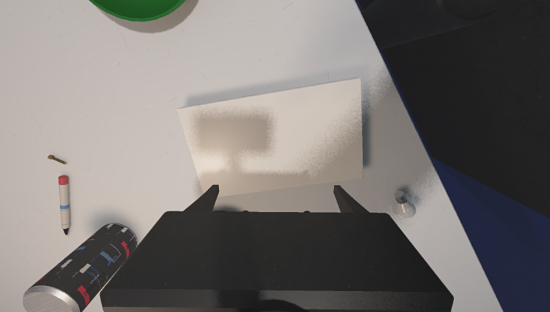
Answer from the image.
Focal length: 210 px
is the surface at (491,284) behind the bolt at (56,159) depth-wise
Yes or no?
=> yes
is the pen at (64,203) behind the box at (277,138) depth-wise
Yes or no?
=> yes
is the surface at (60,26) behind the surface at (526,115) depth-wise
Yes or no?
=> no
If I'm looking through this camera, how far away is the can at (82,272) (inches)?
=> 10.9
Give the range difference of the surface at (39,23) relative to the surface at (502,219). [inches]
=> -40.8
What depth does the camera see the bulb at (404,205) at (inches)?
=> 12.3
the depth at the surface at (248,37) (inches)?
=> 10.2
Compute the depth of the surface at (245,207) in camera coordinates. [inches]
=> 13.5
